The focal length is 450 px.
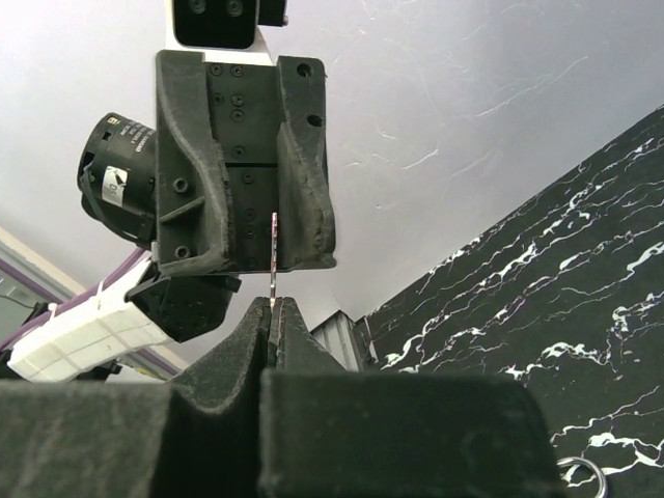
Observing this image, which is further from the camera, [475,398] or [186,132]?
[186,132]

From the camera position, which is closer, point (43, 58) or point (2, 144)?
point (43, 58)

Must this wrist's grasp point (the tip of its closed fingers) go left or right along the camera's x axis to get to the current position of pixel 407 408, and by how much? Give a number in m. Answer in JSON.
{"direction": "right", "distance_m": 0.025}

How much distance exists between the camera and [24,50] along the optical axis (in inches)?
21.32

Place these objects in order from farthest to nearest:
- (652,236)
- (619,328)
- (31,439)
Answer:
(652,236), (619,328), (31,439)

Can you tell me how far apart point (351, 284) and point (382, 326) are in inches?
3.95

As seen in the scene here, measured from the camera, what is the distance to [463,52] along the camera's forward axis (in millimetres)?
632

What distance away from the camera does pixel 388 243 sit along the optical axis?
760 mm

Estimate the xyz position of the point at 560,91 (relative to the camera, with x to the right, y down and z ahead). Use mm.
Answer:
(330, -228, 678)

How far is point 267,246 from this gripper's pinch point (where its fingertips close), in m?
0.066

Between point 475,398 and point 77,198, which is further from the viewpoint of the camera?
point 77,198

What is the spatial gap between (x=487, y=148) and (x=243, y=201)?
1.909ft

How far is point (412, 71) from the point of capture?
63.3 centimetres

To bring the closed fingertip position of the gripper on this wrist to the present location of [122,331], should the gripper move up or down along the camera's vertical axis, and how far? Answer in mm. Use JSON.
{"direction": "down", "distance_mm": 48}

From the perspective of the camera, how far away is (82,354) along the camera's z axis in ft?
1.247

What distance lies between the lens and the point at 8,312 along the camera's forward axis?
0.838 meters

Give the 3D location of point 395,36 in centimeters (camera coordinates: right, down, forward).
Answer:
(8.4, -28.3, 60.8)

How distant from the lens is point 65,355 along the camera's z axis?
1.253 ft

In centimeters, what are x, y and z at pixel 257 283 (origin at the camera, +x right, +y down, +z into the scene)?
(-12.7, 5.9, 75.4)

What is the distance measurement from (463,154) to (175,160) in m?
0.585

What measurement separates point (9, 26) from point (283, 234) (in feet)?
1.841

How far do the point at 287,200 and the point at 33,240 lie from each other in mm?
631

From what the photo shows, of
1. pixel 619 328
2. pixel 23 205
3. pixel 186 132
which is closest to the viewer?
pixel 186 132

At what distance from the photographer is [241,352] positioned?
9.3 cm

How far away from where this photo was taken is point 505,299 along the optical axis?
1.967ft

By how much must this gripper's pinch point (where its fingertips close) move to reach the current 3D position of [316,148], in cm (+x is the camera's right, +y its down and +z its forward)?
(1.2, -6.5, 6.0)

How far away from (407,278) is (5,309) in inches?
30.59
